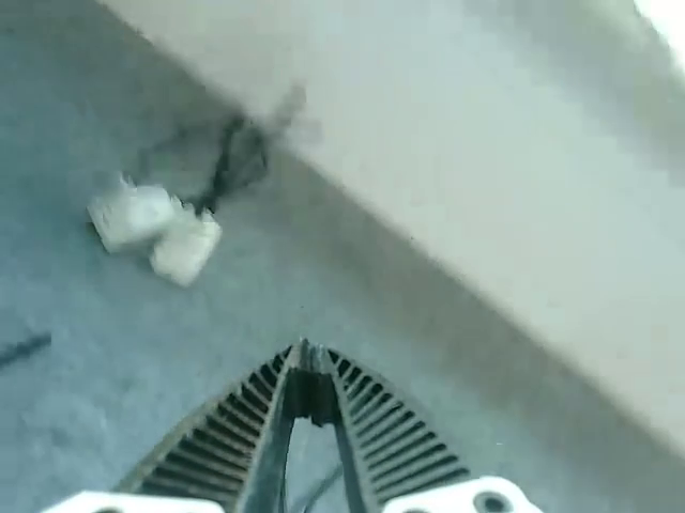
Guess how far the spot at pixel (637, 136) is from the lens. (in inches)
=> About 13 inches from the camera.
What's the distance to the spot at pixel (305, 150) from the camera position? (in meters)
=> Roughly 0.42 meters from the viewpoint.
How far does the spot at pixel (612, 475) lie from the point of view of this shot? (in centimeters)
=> 42 centimeters from the camera.
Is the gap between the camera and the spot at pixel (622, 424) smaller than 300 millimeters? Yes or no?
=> no
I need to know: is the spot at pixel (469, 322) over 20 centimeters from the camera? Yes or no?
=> yes
